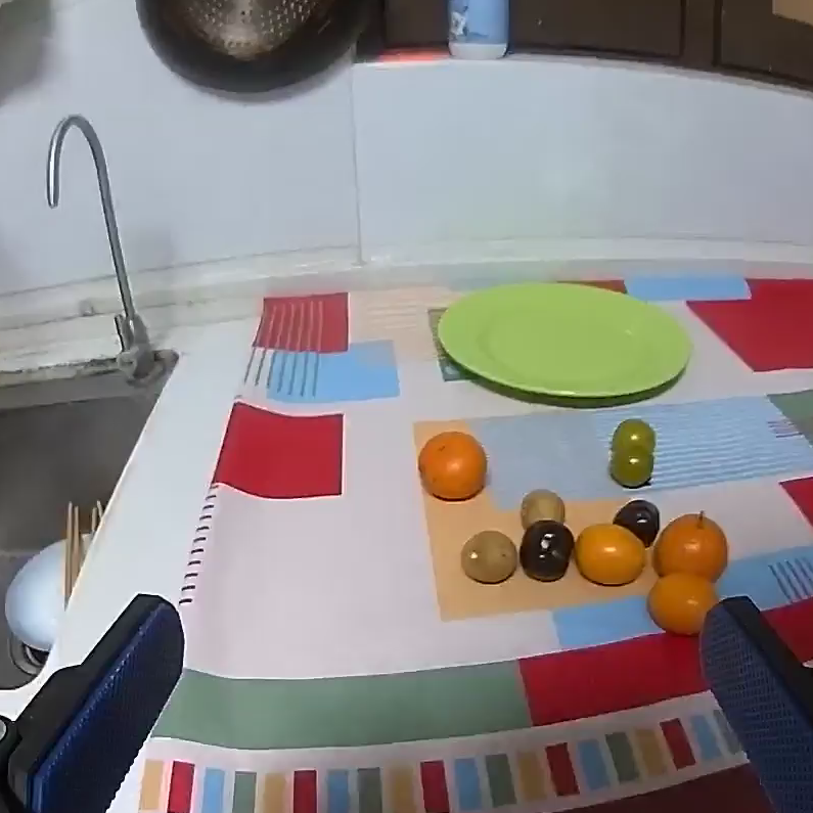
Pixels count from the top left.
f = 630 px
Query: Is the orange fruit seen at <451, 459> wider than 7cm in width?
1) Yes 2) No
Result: 2) No
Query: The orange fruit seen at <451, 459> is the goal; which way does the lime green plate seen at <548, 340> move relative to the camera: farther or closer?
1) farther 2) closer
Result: 2) closer
